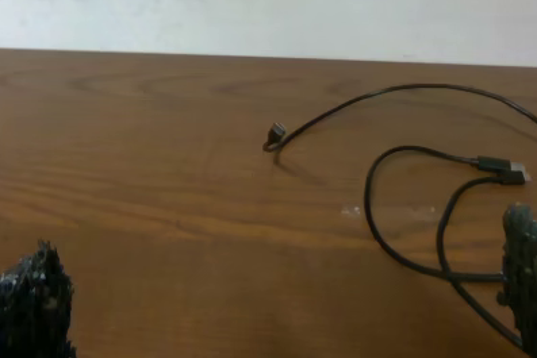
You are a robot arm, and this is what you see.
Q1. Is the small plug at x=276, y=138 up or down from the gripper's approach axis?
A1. down

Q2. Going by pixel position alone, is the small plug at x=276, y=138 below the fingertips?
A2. no

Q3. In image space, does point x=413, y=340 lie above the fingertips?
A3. no

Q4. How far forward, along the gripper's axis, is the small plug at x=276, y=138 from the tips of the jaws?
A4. 32.3 centimetres

